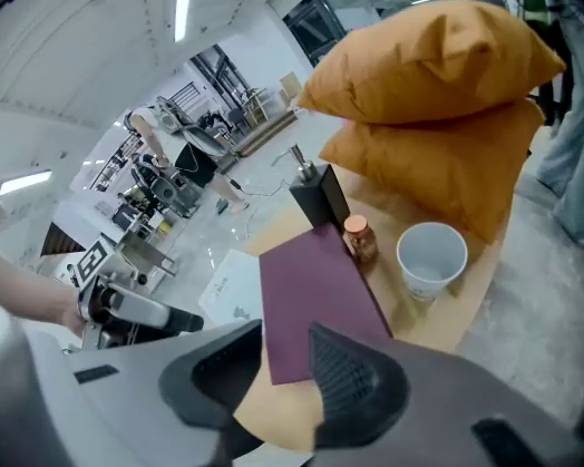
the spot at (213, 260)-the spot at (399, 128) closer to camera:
spot at (399, 128)
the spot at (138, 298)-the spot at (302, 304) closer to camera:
spot at (138, 298)
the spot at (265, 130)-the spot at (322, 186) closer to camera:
spot at (322, 186)
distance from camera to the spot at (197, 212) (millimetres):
2767
